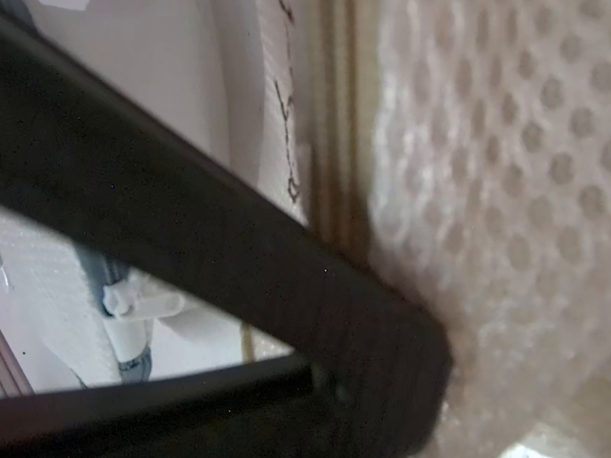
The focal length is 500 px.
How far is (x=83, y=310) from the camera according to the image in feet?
0.553

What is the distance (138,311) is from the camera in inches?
6.42

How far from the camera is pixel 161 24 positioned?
0.620 feet

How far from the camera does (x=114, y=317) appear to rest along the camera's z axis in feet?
0.533
